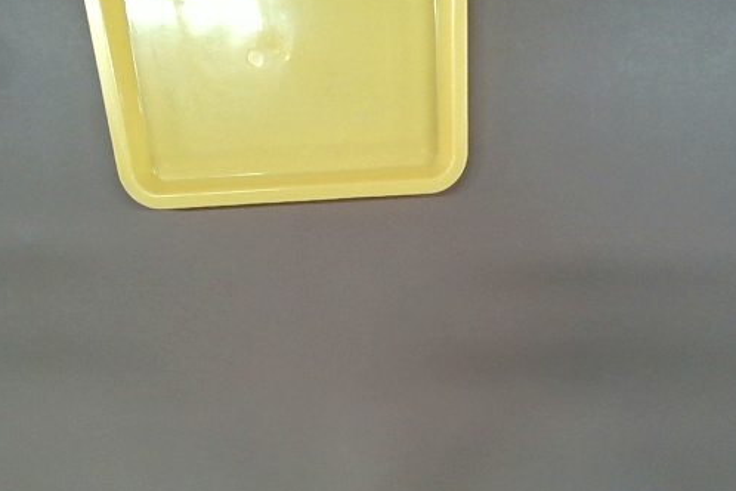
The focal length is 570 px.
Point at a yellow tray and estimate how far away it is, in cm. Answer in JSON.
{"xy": [448, 130], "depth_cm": 54.5}
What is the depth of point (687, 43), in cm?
53.8
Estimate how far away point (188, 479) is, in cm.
68.4
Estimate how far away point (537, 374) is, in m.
0.646
